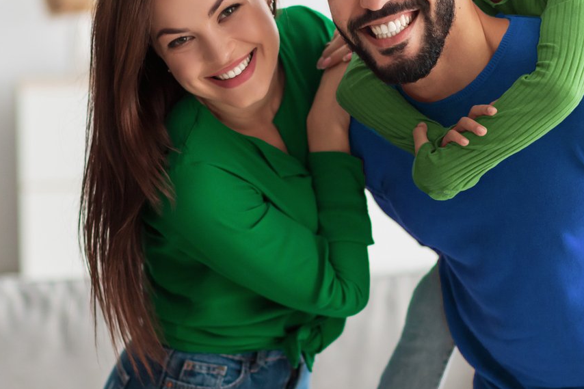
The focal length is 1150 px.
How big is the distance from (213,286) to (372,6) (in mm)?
436

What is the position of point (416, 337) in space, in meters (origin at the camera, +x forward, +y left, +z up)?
(1.60, -0.17, -0.20)

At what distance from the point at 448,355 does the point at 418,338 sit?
60mm

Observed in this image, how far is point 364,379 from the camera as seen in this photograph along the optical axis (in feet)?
9.22

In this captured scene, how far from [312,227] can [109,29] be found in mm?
350

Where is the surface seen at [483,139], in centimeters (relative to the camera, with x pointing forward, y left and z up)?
(122, -21, 6)

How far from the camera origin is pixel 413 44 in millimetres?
1298

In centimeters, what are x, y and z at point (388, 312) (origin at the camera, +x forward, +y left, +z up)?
(285, -24, -29)

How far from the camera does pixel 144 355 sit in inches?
60.0

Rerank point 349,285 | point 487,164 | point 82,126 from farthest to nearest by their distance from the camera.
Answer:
point 82,126 > point 349,285 > point 487,164

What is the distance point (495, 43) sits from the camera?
136cm

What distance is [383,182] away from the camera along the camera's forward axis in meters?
1.46

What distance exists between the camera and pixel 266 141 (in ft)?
4.88

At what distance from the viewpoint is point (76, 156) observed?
19.0 feet

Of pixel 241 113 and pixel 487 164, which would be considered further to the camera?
pixel 241 113

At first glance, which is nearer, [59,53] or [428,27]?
[428,27]

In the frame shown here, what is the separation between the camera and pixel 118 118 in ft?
4.69

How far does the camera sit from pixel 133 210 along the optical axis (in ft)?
4.78

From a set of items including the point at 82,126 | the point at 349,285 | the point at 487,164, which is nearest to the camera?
the point at 487,164

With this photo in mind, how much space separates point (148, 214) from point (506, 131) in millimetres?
506

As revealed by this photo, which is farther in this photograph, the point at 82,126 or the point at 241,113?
the point at 82,126

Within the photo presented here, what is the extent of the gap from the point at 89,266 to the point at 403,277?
58.4 inches

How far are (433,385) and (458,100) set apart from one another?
18.0 inches
